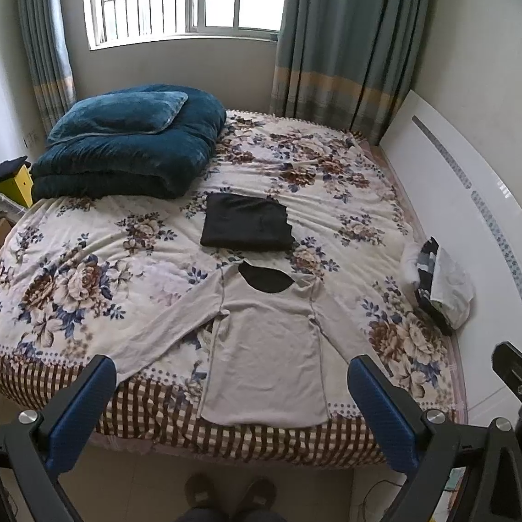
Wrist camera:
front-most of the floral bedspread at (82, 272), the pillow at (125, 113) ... floral bedspread
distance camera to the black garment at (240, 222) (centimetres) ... 100
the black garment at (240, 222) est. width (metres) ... 0.31
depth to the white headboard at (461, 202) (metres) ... 0.87
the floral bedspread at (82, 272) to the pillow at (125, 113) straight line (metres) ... 0.74
